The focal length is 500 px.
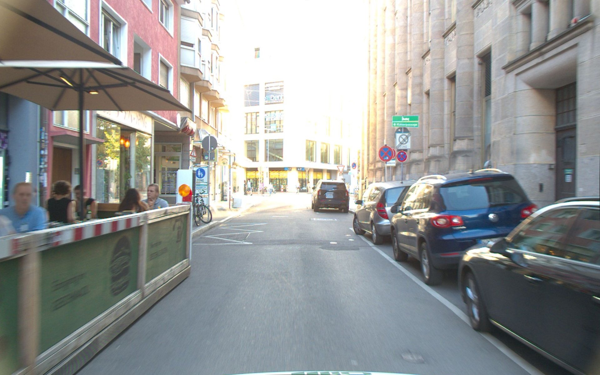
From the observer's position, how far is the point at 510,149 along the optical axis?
12.7 m

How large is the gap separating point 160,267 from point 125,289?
157 cm

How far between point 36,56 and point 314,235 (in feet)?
35.3

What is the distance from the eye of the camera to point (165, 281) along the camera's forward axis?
6.97 m

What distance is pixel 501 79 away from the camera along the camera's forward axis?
13.2m

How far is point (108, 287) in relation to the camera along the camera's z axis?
4.97m

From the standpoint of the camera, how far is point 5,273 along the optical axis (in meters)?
3.19

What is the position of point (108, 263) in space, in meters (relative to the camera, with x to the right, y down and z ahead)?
(-1.91, 0.74, 4.91)

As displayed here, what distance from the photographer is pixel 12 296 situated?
3257mm

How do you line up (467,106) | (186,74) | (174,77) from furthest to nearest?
(186,74) → (174,77) → (467,106)

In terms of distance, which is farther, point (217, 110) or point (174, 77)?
point (217, 110)

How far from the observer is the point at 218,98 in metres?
33.2

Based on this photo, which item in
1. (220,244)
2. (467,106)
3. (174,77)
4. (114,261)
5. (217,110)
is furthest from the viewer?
(217,110)

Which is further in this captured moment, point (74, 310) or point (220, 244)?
point (220, 244)

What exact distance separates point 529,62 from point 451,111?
859cm

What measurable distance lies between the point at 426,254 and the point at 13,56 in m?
6.30

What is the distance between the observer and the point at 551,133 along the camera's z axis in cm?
1199

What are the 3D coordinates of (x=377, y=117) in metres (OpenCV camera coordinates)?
(4.89, -4.33, 34.12)

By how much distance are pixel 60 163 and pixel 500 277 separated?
11.6 metres

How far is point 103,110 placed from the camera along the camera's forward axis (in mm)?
8878

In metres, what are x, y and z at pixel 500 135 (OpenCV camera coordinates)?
(5.15, -1.23, 13.30)

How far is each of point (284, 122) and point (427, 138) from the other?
2251 inches

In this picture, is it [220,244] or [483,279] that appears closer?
[483,279]
